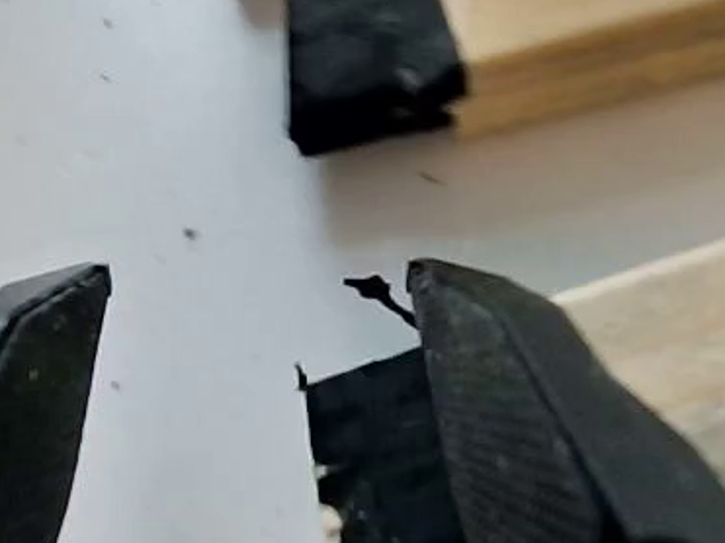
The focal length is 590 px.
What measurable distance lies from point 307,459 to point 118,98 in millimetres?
92

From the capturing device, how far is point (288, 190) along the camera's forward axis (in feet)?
0.39

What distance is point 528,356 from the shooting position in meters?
0.07

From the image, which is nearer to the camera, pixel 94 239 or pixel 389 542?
pixel 389 542

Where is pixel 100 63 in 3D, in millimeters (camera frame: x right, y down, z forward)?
(-64, -51, 135)

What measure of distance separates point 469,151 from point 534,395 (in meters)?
0.07

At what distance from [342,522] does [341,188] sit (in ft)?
0.20

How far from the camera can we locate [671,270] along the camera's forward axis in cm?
9.2

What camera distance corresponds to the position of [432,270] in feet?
0.30

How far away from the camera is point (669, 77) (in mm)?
115

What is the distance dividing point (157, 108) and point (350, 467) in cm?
8.9

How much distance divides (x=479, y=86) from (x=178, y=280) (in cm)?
6.6

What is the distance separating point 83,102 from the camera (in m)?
0.13

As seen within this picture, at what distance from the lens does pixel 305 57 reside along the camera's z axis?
0.361 ft

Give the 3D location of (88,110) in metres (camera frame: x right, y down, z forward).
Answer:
(-0.064, -0.038, 0.131)

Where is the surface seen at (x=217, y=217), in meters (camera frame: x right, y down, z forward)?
(-0.029, -0.011, 0.117)

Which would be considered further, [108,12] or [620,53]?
[108,12]

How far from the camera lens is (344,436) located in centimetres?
9.1

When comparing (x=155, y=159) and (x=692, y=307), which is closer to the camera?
(x=692, y=307)

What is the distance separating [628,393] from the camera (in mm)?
65

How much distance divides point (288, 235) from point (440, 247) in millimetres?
29
